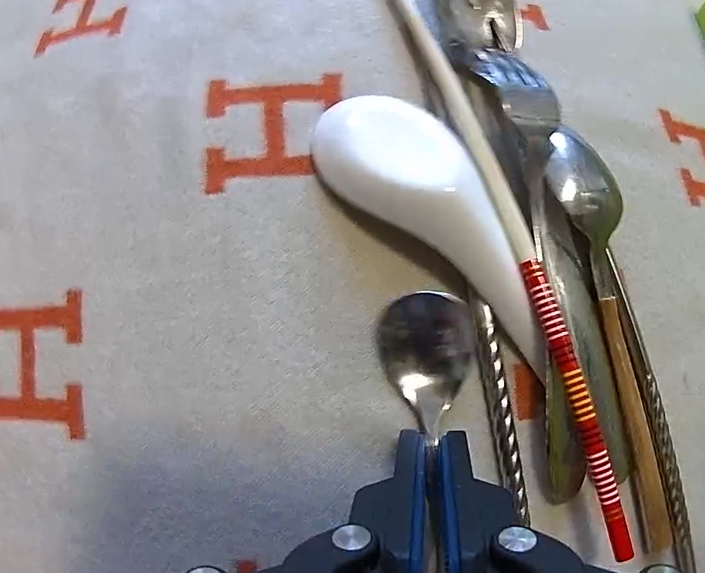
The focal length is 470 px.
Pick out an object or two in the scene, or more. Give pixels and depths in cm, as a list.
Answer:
- small steel teaspoon (426, 349): 11.9 cm
- wooden-handled spoon (587, 191): 12.6 cm
- twisted steel rod (502, 399): 11.9 cm
- white ceramic soup spoon (418, 191): 11.8 cm
- fork (522, 95): 12.7 cm

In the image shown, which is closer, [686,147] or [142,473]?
[142,473]

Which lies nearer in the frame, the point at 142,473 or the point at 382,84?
the point at 142,473

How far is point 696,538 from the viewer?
11.3 cm

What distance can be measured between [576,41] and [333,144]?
0.384 feet

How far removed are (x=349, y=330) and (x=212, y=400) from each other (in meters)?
0.04

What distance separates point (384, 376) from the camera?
0.12m

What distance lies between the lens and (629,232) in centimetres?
13.9

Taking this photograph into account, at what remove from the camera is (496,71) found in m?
0.13

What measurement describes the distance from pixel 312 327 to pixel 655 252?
0.12 meters

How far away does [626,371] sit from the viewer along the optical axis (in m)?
0.12

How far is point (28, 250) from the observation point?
0.420ft

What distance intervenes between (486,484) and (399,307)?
50 millimetres

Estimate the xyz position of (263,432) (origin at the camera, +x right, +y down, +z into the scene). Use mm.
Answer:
(-24, 37, 119)

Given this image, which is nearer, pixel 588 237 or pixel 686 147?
pixel 588 237

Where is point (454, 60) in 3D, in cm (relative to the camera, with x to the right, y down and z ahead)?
(3.1, -7.6, 14.2)

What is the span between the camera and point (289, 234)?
0.434ft

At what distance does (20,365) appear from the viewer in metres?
0.12
